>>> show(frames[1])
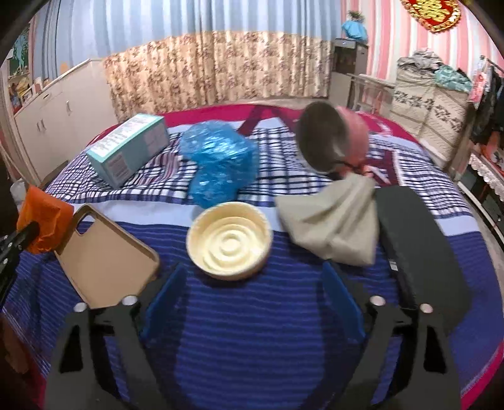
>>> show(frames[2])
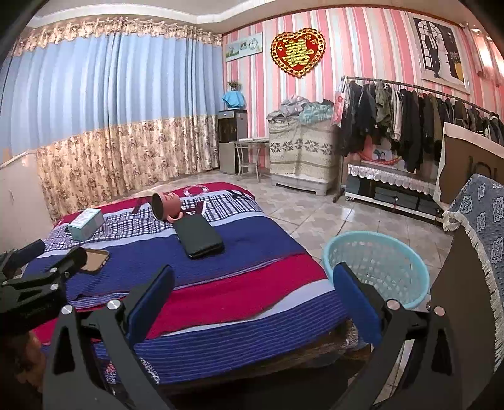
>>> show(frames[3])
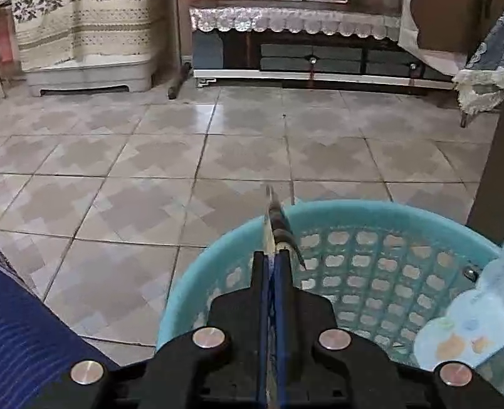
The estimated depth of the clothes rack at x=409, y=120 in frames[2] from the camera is 1.190 meters.
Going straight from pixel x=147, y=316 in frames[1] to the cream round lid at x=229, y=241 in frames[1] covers 0.089 meters.
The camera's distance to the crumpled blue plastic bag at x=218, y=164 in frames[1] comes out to 0.161 meters.
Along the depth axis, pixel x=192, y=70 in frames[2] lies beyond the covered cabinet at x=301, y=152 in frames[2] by 0.330 meters.
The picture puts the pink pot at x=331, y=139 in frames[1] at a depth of 0.182 meters.
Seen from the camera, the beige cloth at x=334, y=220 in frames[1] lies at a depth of 0.132 meters.
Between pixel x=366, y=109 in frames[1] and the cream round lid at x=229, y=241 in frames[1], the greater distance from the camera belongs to pixel x=366, y=109 in frames[1].
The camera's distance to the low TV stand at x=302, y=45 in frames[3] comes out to 1.742 meters.
